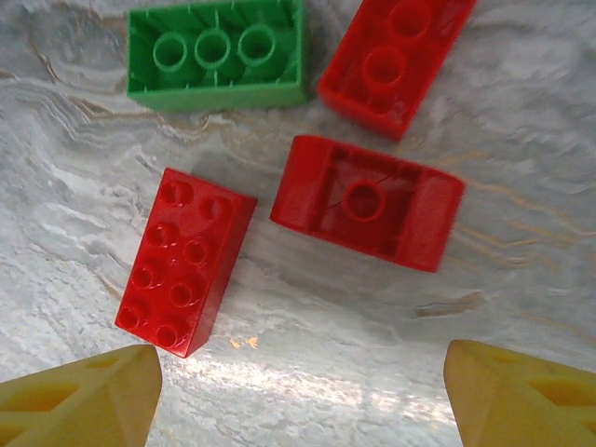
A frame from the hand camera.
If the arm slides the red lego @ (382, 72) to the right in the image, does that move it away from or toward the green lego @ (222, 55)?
Away from.
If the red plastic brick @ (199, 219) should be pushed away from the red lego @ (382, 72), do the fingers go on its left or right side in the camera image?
Right.
